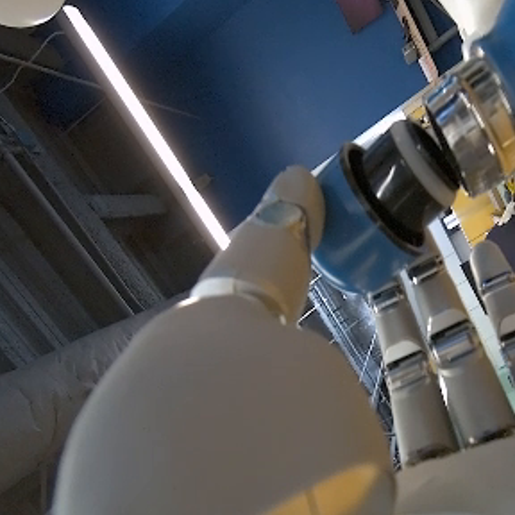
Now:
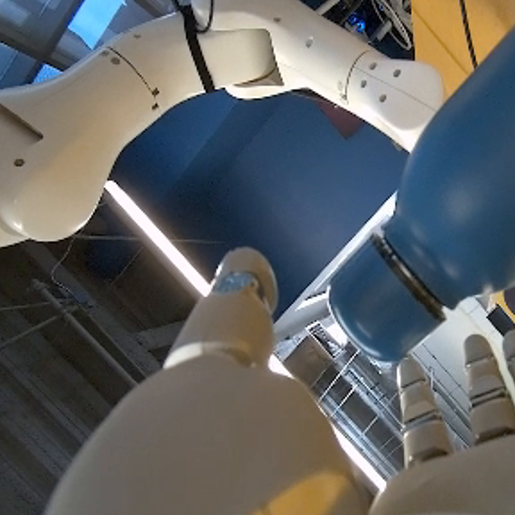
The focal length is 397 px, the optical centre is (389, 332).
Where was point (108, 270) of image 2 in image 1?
[60, 116]
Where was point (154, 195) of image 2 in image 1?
[124, 41]
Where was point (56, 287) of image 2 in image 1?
out of view
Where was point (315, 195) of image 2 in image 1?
[308, 92]
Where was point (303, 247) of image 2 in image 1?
[291, 147]
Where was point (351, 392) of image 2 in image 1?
[312, 310]
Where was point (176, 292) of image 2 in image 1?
[139, 160]
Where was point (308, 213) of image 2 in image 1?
[297, 110]
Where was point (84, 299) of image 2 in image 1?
[30, 143]
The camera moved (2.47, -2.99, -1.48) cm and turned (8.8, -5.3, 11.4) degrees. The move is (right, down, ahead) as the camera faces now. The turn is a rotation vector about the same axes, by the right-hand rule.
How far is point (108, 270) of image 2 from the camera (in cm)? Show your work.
Match in image 1: (60, 116)
Lens distortion: small, but non-square pixels can throw off triangulation
Depth by eye: about 329.3 cm
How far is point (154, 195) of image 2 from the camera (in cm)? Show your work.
Match in image 1: (124, 41)
Lens distortion: small, but non-square pixels can throw off triangulation
Depth by eye: about 344.1 cm
